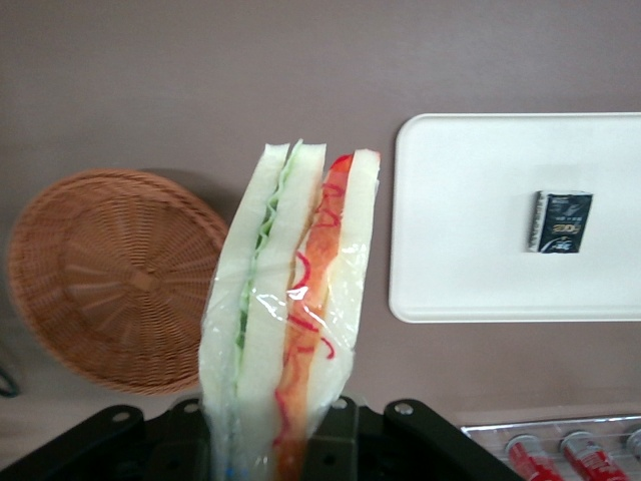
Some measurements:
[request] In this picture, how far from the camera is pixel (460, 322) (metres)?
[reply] 0.534m
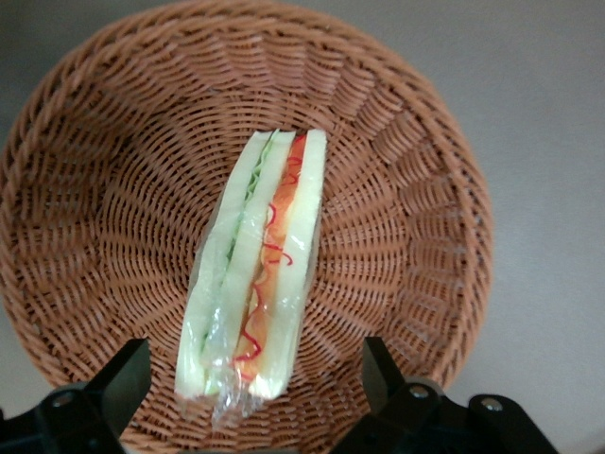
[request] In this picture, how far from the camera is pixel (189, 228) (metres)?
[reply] 0.257m
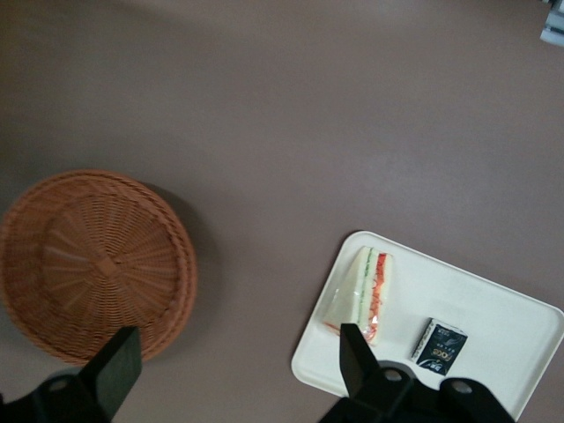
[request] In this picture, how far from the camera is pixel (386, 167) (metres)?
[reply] 0.512m
